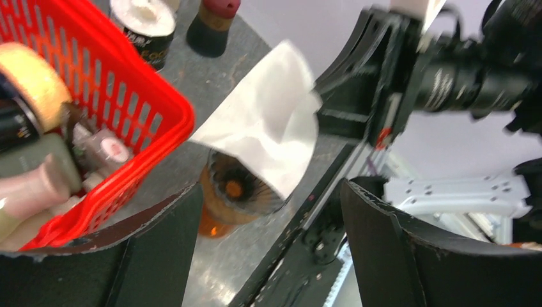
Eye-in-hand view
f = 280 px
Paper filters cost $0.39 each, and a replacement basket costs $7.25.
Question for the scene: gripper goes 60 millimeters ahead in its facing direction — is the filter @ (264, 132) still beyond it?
Yes.
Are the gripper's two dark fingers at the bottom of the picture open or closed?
Open, with a gap between
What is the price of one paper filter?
$0.39
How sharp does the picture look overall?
The picture looks rather soft and blurry, with little fine detail.
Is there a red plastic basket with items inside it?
Yes, there is
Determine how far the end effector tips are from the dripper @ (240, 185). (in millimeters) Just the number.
243
